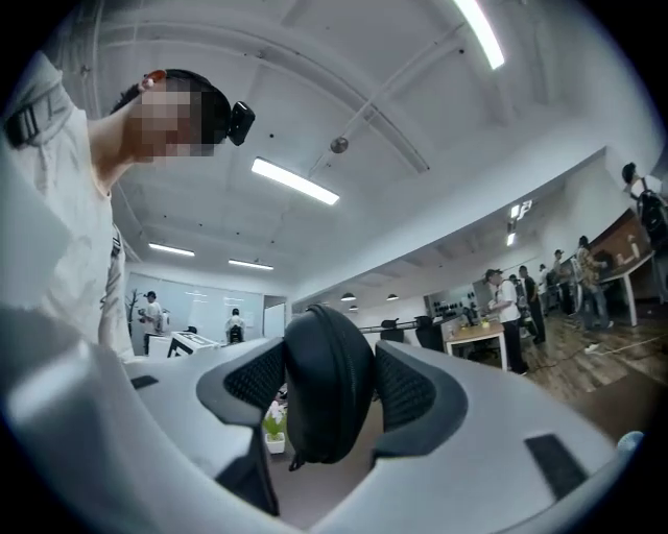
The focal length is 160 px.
Query: Say the depth of point (234,161).
Result: That's 7.1 ft.
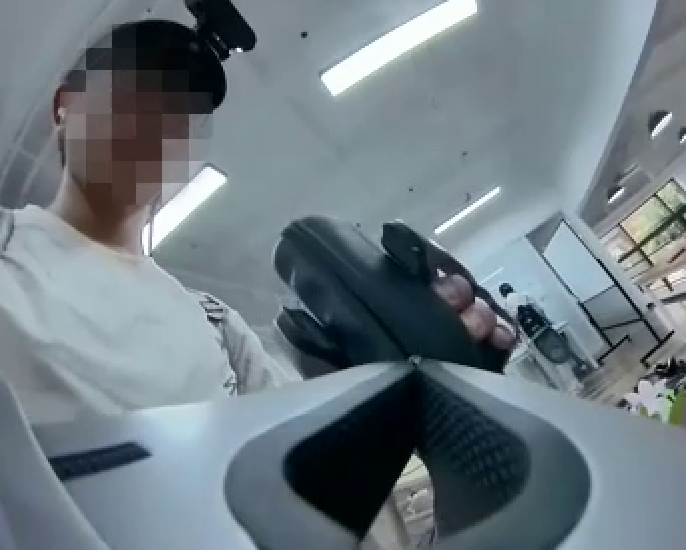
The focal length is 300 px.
Query: Say the depth of point (231,187).
Result: That's 11.3 ft.
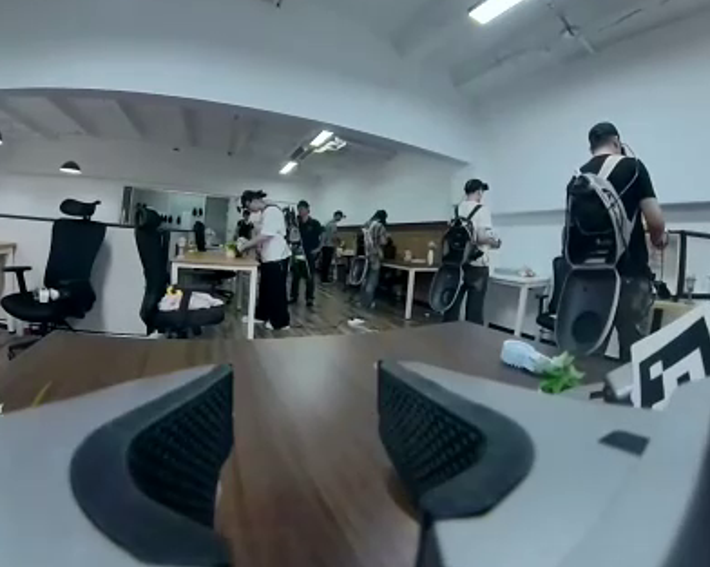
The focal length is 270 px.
Query: Say the depth of point (457,332).
Result: That's 2.8 ft.
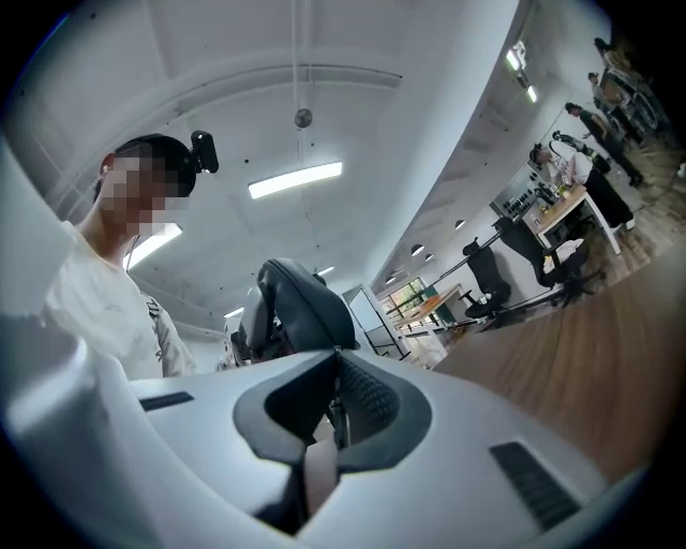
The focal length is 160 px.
Query: Say the depth of point (441,332).
Result: That's 9.9 ft.
